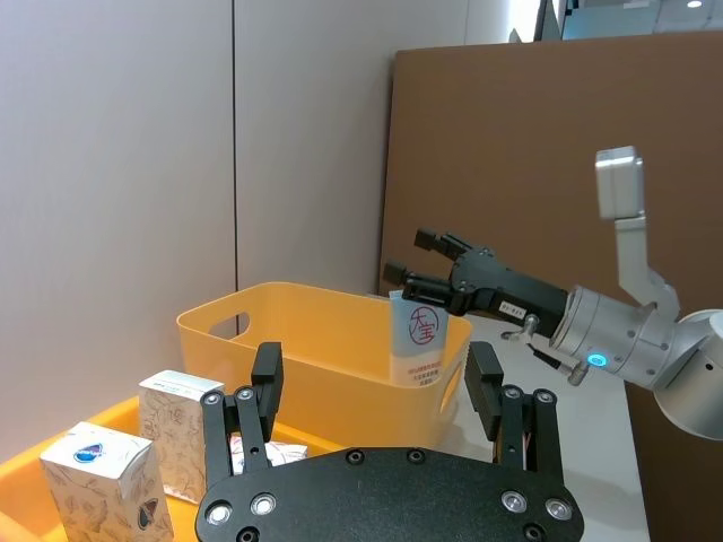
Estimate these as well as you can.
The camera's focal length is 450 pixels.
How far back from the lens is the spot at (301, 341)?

~64 cm

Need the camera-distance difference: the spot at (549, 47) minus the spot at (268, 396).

~56 cm

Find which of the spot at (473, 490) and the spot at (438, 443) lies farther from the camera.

the spot at (438, 443)

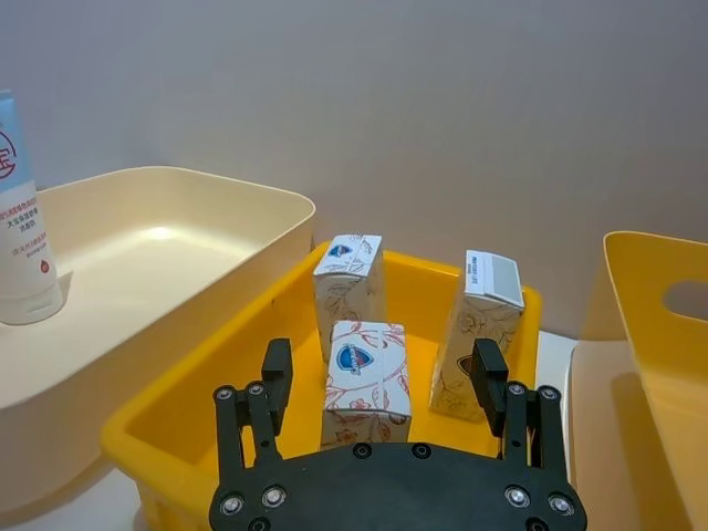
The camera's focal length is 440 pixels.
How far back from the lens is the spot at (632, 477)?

~17 cm

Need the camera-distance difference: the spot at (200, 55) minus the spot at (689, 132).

~13 cm

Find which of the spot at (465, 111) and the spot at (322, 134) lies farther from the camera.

the spot at (322, 134)

